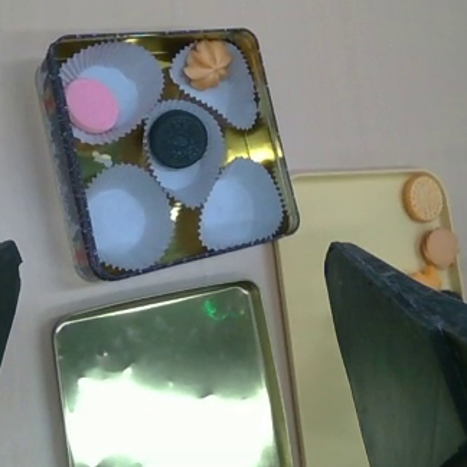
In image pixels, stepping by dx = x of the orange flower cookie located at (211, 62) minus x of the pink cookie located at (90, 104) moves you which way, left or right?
right
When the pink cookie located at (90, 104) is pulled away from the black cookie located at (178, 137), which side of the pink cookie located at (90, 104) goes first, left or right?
left
